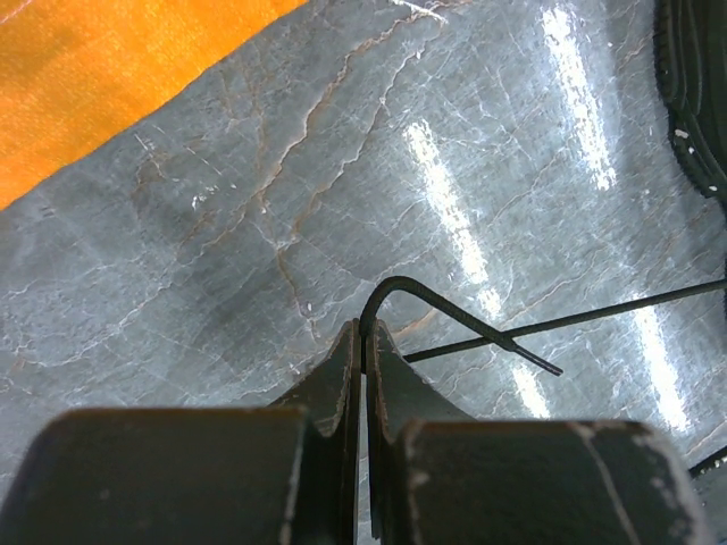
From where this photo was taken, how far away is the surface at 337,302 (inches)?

The camera is 7.6 in from the surface at 337,302.

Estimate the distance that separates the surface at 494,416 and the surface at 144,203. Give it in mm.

About 190 mm, straight-line.

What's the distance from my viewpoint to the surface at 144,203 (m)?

Looks like 0.167 m.

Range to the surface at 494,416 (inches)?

I'd say 9.0 in.

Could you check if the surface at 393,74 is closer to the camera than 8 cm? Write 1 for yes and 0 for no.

0

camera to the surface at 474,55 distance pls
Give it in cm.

Its depth is about 17.9 cm.

